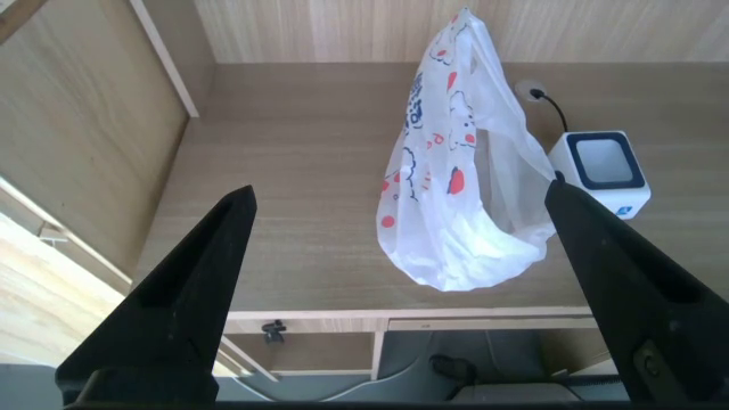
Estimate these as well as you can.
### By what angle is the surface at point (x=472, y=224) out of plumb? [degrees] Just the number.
24

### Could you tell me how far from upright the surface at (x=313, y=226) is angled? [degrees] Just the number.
90

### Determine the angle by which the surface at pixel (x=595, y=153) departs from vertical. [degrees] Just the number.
81

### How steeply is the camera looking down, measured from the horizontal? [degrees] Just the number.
55

